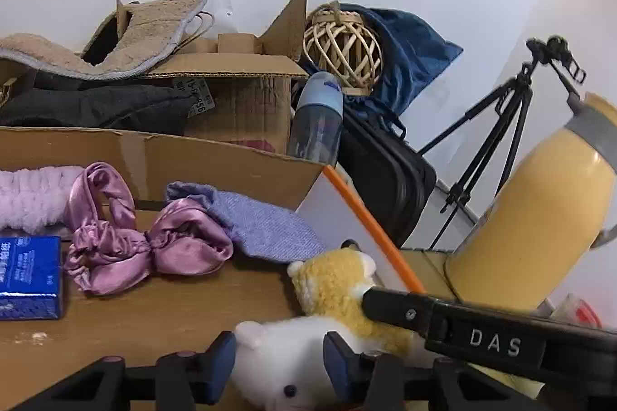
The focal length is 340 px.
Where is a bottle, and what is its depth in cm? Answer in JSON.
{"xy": [317, 121], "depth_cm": 43.5}
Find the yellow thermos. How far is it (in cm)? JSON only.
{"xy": [546, 225], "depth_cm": 27.7}
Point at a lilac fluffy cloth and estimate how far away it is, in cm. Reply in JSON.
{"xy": [20, 198], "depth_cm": 18.2}
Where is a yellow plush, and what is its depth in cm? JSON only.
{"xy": [333, 284], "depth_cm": 21.5}
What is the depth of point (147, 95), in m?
0.25
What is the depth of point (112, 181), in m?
0.19
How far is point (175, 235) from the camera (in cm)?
20.9
